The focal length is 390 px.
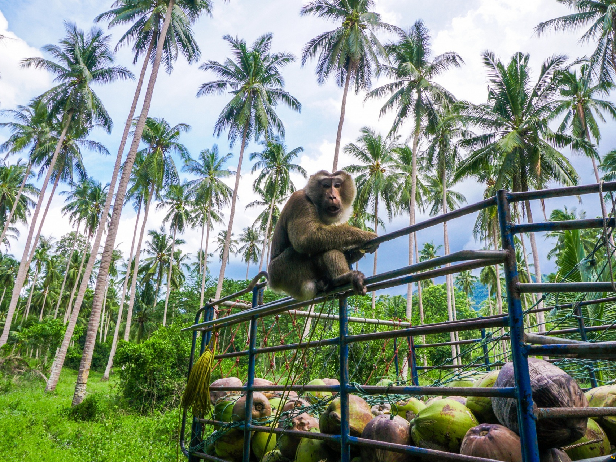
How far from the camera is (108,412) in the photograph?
1376 cm

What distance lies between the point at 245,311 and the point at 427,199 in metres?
28.6

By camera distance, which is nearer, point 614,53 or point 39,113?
point 614,53

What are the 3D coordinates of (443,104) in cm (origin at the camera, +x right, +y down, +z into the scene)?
(817, -762, 2349)

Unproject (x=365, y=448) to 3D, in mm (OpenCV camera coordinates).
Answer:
(374, 1404, 2533)

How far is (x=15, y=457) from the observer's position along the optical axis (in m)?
7.48

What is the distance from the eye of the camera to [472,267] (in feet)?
6.81

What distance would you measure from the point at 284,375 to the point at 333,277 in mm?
11210

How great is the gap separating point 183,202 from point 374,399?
33269 millimetres

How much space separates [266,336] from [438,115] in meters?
22.6

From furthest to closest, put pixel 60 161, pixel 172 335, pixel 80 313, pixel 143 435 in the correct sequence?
pixel 80 313, pixel 60 161, pixel 172 335, pixel 143 435

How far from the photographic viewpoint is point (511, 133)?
62.9ft

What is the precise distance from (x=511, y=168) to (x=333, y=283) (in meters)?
19.8

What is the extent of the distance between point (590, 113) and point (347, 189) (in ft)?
90.2

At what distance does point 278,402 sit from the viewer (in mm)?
3951

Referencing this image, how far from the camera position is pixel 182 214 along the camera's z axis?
34.1m

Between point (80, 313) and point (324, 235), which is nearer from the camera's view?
point (324, 235)

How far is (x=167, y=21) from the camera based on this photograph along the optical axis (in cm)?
1784

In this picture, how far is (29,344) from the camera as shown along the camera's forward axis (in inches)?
1159

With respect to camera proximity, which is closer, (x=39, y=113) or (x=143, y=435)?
(x=143, y=435)

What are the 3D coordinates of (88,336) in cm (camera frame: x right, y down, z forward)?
(-818, 394, 1499)

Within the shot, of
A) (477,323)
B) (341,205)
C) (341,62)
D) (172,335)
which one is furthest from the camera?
(341,62)

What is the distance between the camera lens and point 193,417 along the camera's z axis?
173 inches
